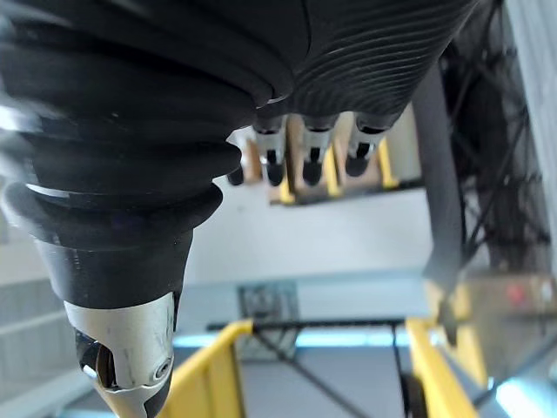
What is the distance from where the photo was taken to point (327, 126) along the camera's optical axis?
0.102m

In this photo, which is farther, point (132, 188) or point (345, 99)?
point (345, 99)

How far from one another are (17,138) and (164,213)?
31 mm

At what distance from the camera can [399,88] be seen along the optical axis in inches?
3.08

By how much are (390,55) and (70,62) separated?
69 millimetres

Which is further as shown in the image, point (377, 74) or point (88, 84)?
point (377, 74)

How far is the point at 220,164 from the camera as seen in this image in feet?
0.226

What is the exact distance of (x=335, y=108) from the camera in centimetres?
8.9

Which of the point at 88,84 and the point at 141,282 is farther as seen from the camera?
the point at 141,282

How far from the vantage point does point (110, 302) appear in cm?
7.0

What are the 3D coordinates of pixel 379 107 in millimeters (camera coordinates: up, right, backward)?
(37, 35, -86)

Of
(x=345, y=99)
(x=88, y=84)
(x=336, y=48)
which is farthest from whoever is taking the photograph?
(x=345, y=99)

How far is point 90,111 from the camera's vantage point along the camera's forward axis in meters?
0.046

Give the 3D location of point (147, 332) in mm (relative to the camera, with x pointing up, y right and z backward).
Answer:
(-35, -38, -80)

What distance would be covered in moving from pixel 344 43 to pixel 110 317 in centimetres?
9.2

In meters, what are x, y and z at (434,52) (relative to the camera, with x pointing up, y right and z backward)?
(0.043, 0.042, -0.068)

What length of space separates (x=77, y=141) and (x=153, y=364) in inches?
2.64

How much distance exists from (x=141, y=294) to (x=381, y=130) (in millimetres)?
102

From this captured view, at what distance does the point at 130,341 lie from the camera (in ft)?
0.252

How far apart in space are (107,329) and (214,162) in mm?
55

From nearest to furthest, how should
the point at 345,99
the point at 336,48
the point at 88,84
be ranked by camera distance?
the point at 88,84 < the point at 336,48 < the point at 345,99

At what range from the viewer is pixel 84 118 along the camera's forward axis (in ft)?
0.155

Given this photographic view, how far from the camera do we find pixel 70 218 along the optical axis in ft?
0.187
